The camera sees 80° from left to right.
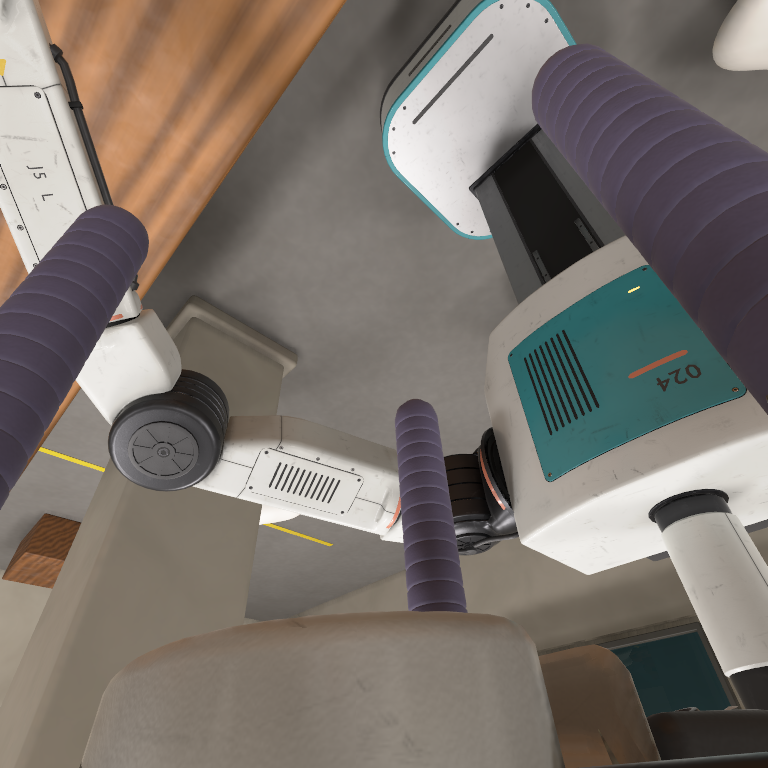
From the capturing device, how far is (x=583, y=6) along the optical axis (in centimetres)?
119.4

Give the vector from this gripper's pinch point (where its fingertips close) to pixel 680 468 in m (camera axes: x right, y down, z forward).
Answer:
(0.255, 0.106, 0.243)

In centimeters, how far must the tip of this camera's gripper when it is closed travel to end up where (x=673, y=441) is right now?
36.7

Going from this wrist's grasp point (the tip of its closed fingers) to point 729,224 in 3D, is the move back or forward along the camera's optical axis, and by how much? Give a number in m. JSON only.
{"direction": "back", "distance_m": 0.089}

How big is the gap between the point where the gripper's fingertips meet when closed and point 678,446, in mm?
365

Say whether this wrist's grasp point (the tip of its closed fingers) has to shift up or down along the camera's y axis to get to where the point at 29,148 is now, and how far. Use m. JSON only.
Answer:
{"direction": "up", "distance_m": 0.148}

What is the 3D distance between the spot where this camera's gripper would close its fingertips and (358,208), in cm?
155.7

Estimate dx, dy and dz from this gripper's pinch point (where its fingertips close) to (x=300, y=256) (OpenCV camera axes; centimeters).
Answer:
(-31.0, -44.7, 157.4)

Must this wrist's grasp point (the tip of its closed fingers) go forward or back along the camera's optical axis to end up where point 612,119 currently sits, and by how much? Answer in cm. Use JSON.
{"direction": "back", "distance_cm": 6.6}

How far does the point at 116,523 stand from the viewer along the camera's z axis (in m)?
1.216

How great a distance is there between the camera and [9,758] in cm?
92.5

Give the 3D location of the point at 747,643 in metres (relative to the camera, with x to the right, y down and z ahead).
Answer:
(0.269, 0.192, 0.335)

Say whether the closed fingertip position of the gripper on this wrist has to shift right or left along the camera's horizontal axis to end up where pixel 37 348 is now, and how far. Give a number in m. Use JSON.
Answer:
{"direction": "left", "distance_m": 0.056}

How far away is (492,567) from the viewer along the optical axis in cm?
345.5

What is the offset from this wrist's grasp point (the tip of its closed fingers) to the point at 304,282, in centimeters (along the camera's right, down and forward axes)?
(-31.0, -36.8, 166.0)

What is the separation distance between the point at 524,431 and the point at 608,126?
48.1 cm

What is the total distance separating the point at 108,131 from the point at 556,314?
2.084 ft

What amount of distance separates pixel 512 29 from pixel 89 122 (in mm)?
916

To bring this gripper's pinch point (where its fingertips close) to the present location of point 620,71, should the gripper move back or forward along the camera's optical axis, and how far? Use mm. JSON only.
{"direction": "back", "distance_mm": 60}

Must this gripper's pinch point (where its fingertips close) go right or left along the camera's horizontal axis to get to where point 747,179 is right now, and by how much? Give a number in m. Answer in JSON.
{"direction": "right", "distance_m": 0.046}
